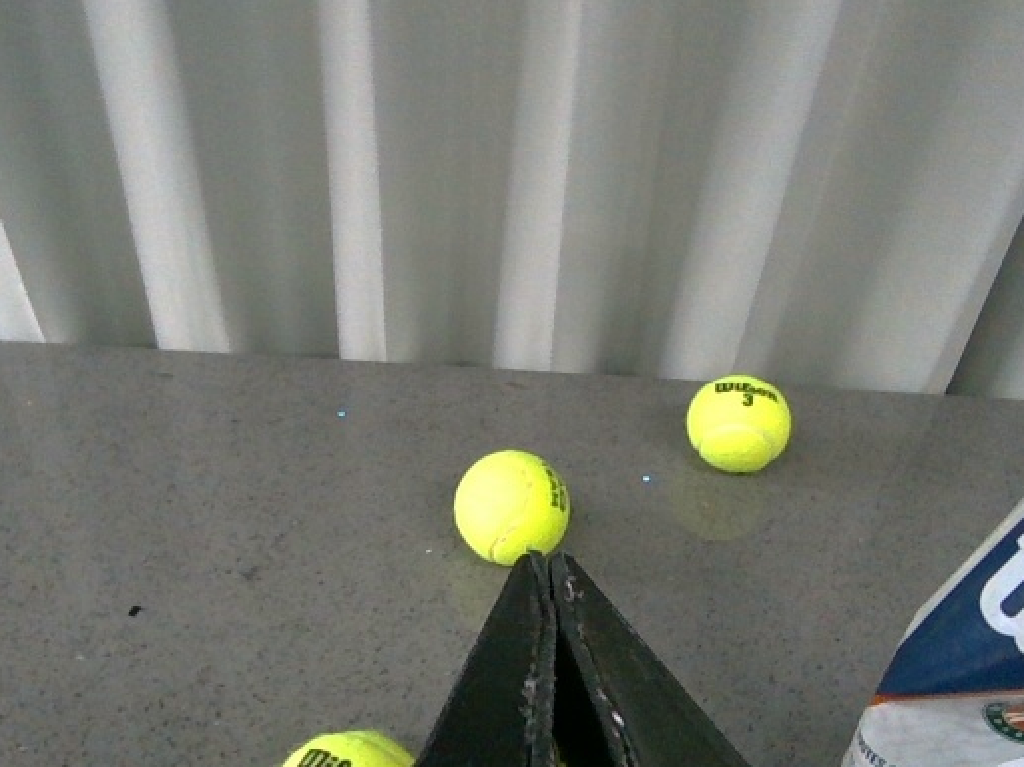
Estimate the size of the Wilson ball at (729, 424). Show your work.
Real span ~ 6.7 cm
Edge pixels: (688, 424), (789, 424)
Span in pixels = 789 - 688 = 101 px
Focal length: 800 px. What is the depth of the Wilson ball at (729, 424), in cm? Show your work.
Depth = focal length * real span / span in pixels = 800 * 6.7 / 101 = 53.1 cm
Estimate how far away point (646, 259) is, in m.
0.636
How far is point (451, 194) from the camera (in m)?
0.606
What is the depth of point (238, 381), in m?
0.626
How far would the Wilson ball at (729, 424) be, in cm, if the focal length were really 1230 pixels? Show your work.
Depth = focal length * real span / span in pixels = 1230 * 6.7 / 101 = 81.6 cm
